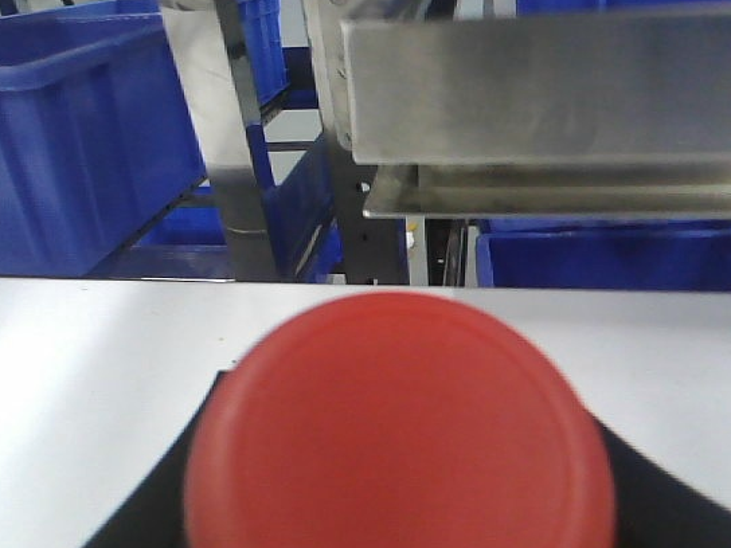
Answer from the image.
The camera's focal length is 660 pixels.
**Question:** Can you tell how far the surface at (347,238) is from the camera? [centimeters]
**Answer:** 54.8 centimeters

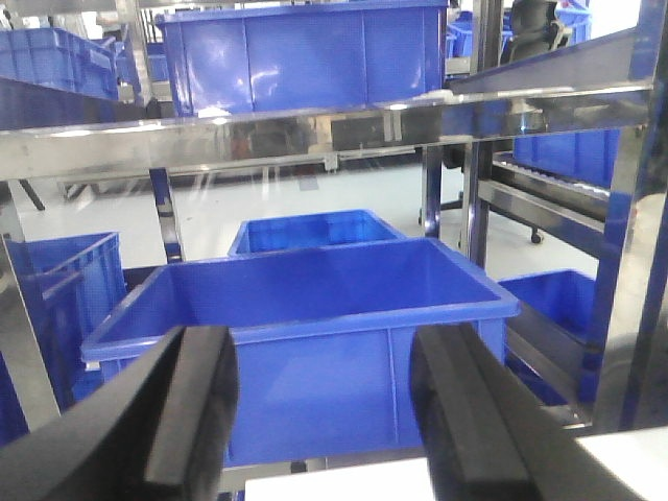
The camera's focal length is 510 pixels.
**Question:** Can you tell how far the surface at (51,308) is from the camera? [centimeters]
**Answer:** 72.6 centimeters

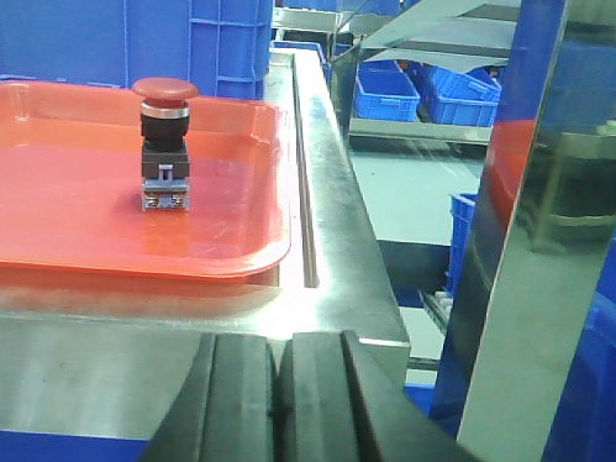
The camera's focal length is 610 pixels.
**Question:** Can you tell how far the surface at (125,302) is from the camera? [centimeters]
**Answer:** 26.0 centimeters

